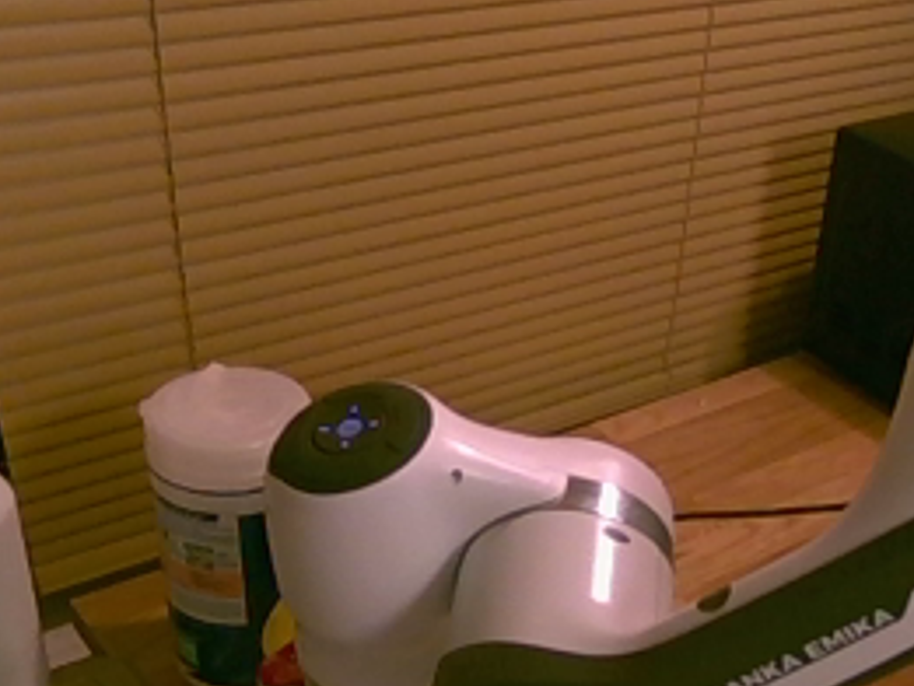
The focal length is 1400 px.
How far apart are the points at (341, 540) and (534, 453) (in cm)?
9.1
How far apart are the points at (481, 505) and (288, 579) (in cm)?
9.3
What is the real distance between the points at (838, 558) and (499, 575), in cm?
14.8
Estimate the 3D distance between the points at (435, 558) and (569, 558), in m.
0.062
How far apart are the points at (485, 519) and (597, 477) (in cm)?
5.2
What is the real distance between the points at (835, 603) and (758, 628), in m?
0.029
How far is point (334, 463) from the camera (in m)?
0.571
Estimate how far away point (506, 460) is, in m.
0.593
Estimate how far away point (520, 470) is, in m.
0.594
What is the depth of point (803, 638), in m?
0.509
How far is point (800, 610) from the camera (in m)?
0.504
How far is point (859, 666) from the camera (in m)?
0.525
